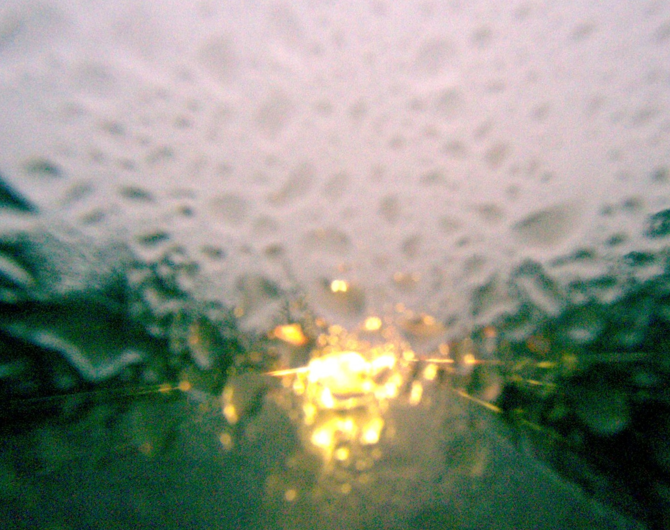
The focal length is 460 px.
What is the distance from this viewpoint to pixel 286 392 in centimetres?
2323

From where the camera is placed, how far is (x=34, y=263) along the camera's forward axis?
150 feet

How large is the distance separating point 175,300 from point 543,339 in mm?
46680

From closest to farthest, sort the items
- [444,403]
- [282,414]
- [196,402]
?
[282,414] < [444,403] < [196,402]

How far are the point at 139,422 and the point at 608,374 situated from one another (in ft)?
41.3

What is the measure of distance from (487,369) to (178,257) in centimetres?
5108

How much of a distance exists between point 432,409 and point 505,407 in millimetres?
1858

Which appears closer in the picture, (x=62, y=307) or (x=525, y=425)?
(x=525, y=425)

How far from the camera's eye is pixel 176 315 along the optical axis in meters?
59.8

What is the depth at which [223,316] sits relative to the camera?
82.5 m

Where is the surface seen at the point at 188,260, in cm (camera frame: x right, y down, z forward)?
(-1844, 1, 6222)

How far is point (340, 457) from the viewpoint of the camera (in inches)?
271

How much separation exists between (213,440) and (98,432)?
3.97 metres

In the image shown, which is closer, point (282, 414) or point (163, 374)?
point (282, 414)

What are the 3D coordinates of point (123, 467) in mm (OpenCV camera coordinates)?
(-3512, 3359, 7470)

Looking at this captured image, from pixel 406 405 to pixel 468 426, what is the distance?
18.1 ft

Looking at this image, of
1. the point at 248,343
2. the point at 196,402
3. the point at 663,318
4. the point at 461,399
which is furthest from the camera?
the point at 248,343

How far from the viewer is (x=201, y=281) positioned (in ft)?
201

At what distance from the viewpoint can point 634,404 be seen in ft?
20.9

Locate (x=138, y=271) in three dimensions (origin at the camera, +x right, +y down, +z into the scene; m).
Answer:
(-21.17, 1.16, 53.33)

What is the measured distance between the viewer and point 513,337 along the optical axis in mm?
55615

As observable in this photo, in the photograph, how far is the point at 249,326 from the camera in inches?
3048

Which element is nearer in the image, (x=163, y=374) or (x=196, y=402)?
(x=196, y=402)
